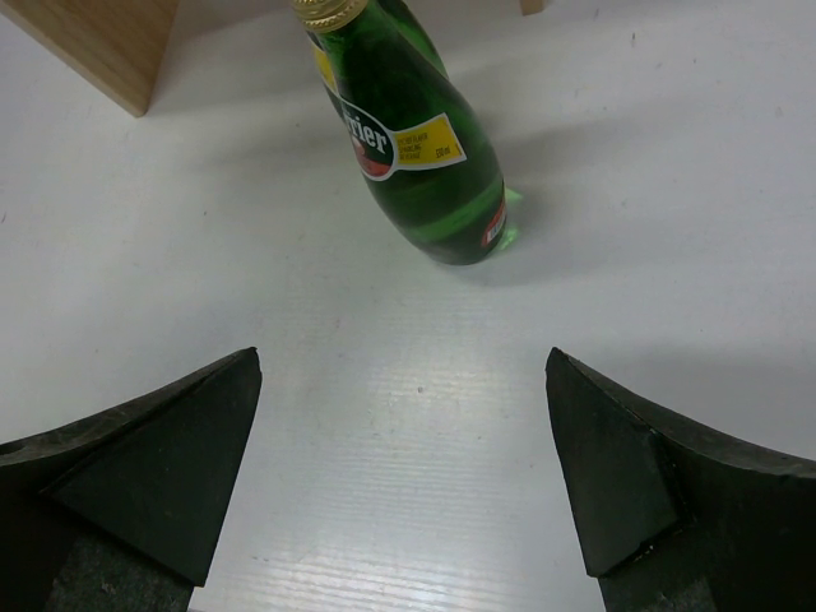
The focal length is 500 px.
How much lateral travel brings the tool tip in line with the bottle at <429, 165> in centimetres? Just the number. Use signs: + is left.
-0.9
Along the gripper's pointing direction, how far is the fingertip plane from the bottle at <429, 165> in centimetres? Just the number.
10.7
